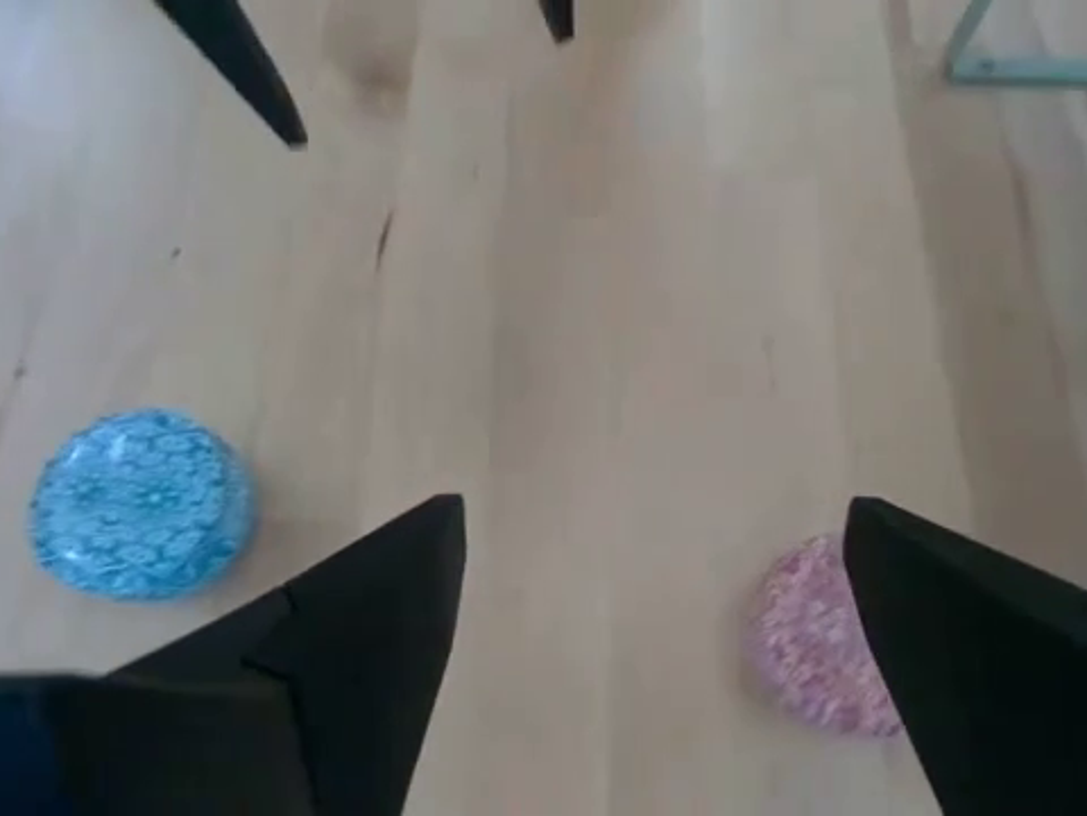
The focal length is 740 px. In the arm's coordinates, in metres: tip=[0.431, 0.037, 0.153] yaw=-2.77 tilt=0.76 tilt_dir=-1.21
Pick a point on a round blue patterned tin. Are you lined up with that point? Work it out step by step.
Round blue patterned tin: pixel (141, 508)
Where the gripper would land if it went straight down: (619, 634)
Gap right in the image ≈ -0.153 m
Gap up in the image ≈ 0.033 m
Image right, in the arm's axes = (cos(yaw), sin(yaw)) = (cos(-2.77), sin(-2.77)) = (-0.932, -0.363)
Image up, in the arm's axes = (-sin(yaw), cos(yaw)) = (0.363, -0.932)
Move = gap right × image right + gap up × image up = -0.153 × (-0.932, -0.363) + 0.033 × (0.363, -0.932) = (0.155, 0.025) m
New position = tip + move = (0.431, 0.037) + (0.155, 0.025) = (0.586, 0.062) m
Length of the move = √(0.155² + 0.025²) = 0.157 m
Lined up (within 0.02 m)? 0.157 ≥ 0.02, so no
